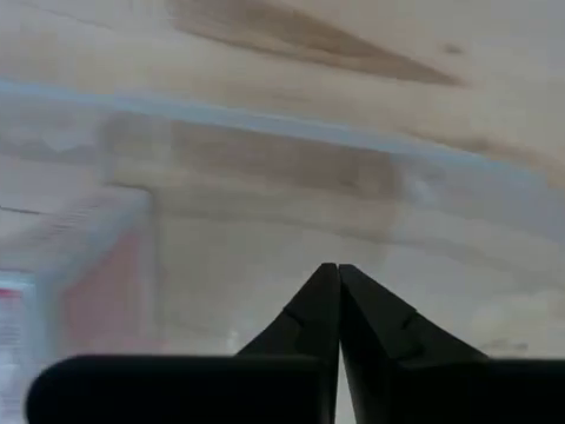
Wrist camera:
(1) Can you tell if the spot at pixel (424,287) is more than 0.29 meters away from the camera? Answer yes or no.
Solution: no
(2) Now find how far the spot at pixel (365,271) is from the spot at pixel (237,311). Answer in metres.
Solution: ~0.062 meters
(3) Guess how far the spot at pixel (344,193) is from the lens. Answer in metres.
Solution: ~0.157 meters
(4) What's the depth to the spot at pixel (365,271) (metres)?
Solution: ~0.170 meters
